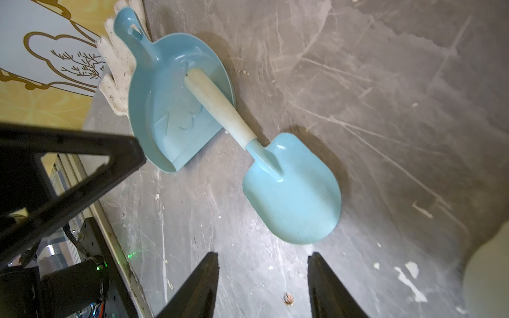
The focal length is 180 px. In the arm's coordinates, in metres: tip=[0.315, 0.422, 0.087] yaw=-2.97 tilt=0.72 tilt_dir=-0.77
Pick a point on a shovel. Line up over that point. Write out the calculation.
Shovel: at (290, 188)
Where the gripper would land: (297, 229)
Error right in the picture ~ -0.007 m
Error up in the picture ~ 0.033 m
Picture right, in the arm's axes = (cos(yaw), sin(yaw)) = (cos(-2.97), sin(-2.97)) = (-0.985, -0.171)
Picture up, in the arm's axes = (-sin(yaw), cos(yaw)) = (0.171, -0.985)
Move = error right * picture right + error up * picture up = -0.007 * (-0.985, -0.171) + 0.033 * (0.171, -0.985) = (0.013, -0.031) m
Target = tip + move = (0.315, 0.422) + (0.013, -0.031) = (0.328, 0.391) m
Distance to move = sqrt(0.013**2 + (-0.031)**2) = 0.034 m
Lined up before moving (within 0.02 m)? 0.034 >= 0.02, so no
